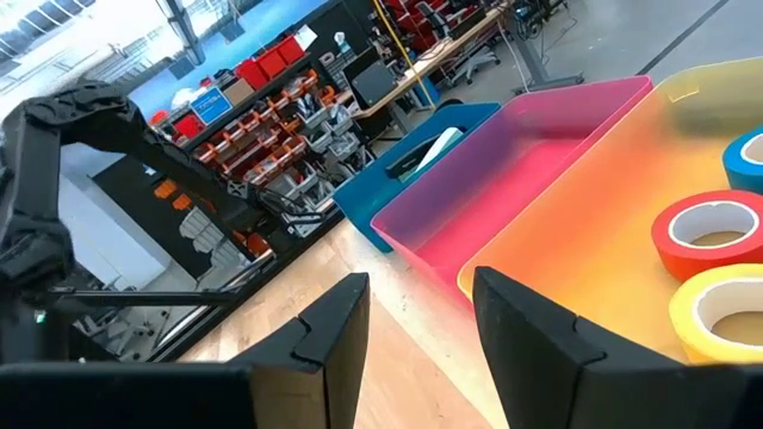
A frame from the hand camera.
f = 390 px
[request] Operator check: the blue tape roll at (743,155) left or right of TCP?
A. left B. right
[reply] B
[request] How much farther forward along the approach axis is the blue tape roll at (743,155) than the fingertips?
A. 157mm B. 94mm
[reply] A
